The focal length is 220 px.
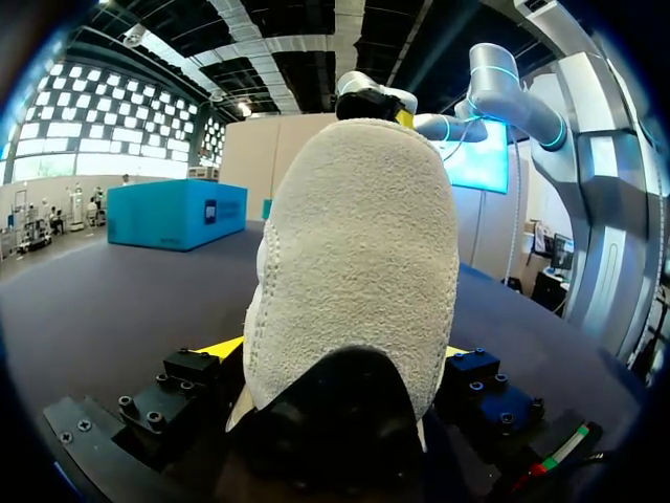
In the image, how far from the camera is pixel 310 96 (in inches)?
184.20

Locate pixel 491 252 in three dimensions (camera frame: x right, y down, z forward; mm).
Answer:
(1880, -52, 2151)

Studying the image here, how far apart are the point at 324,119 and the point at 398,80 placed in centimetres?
329.4

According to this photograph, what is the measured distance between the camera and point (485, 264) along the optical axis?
2.196 meters

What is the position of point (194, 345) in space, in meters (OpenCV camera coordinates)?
(-0.102, 0.065, 0.130)

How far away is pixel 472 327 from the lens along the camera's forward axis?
194mm

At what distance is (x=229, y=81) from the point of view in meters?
3.641

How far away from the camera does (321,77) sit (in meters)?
3.951

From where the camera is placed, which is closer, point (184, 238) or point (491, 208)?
point (184, 238)

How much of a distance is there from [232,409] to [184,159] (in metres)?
6.825

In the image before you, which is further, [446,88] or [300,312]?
[446,88]

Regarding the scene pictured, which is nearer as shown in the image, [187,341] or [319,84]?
[187,341]

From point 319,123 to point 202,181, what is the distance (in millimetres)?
2148

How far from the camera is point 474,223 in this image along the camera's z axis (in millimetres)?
2102

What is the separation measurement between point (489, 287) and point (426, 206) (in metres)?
0.395

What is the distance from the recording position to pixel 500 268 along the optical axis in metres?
2.153

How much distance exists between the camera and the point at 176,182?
0.328 metres
